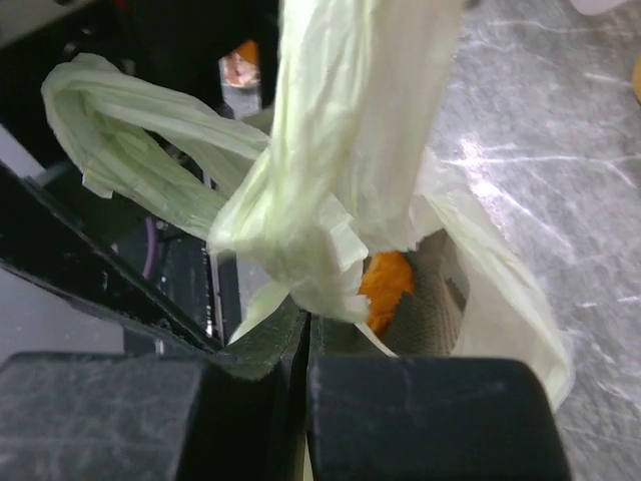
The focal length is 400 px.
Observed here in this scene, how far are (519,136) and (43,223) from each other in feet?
1.188

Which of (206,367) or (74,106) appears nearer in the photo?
(206,367)

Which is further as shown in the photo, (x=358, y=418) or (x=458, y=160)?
(x=458, y=160)

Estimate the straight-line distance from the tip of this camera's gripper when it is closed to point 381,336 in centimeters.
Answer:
19.3

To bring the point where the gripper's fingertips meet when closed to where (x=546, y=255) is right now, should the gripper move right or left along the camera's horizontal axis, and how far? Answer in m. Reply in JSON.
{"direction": "right", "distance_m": 0.186}

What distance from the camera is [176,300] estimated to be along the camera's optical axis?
439 mm

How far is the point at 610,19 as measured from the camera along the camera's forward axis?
1.131 feet

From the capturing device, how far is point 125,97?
12.0cm

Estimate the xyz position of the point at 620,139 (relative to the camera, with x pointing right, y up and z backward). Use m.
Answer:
(0.242, 0.082, -0.322)

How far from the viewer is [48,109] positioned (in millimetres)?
112

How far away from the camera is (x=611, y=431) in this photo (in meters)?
0.285

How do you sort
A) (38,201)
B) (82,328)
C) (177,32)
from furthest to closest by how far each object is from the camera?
(82,328) > (177,32) > (38,201)

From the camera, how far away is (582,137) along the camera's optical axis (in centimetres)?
33.3

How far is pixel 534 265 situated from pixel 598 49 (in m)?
0.201

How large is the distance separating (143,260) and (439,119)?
0.363 m

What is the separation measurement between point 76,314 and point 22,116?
0.454 meters

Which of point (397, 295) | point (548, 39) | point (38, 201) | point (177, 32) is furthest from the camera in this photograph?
point (548, 39)

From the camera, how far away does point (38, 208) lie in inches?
3.71

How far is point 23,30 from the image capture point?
9.4cm

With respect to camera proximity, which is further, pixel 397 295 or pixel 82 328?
pixel 82 328

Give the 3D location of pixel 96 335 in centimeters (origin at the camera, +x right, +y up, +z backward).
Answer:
(-27.7, -11.6, -46.7)

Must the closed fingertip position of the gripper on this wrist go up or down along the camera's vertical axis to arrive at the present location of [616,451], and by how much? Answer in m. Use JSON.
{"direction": "down", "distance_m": 0.135}

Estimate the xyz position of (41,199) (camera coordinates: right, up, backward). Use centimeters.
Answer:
(-7.0, 0.9, -9.5)

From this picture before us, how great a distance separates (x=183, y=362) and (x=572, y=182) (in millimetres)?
371

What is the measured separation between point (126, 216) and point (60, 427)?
136 millimetres

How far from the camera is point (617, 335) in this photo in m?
0.296

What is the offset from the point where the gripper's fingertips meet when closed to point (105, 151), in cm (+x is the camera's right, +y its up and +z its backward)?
(-6.6, 4.6, 2.4)
